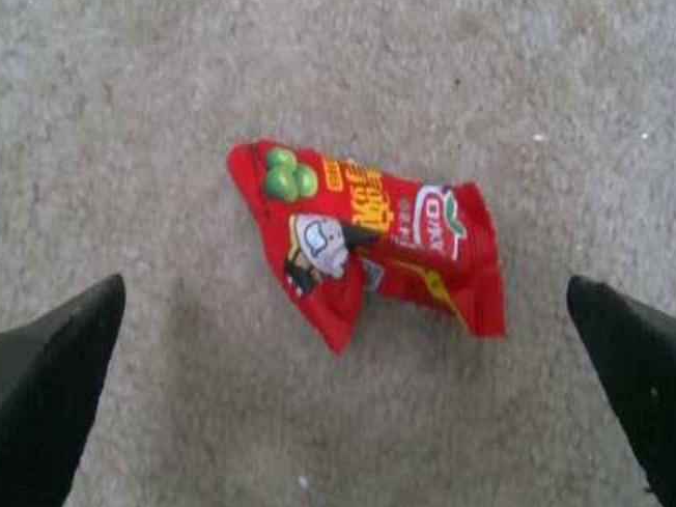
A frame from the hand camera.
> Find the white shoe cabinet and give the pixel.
I don't see a white shoe cabinet.
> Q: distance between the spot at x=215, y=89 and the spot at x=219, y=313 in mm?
Roughly 52 millimetres.
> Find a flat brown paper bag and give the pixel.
I can't tell, because I don't see any flat brown paper bag.
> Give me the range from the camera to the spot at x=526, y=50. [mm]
Roughly 166 millimetres.
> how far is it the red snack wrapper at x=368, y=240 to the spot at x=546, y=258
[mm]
Roughly 60 millimetres.
